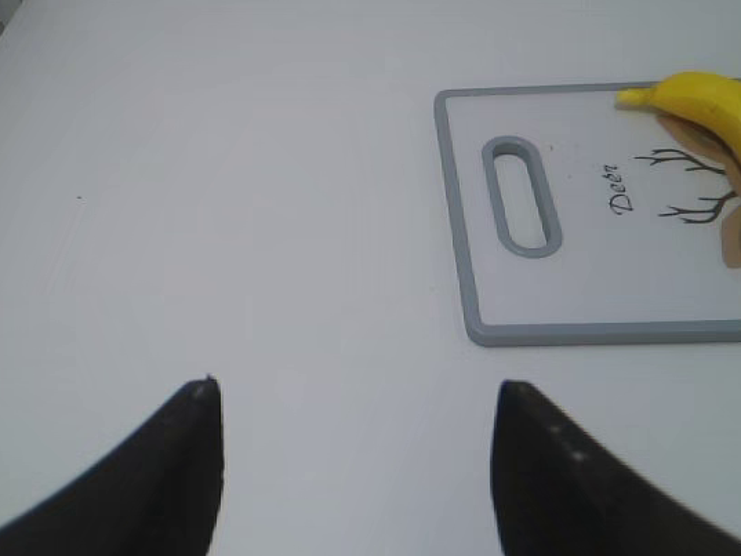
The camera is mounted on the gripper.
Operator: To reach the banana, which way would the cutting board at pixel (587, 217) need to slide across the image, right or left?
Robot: right
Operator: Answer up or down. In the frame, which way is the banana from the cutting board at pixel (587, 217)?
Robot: up
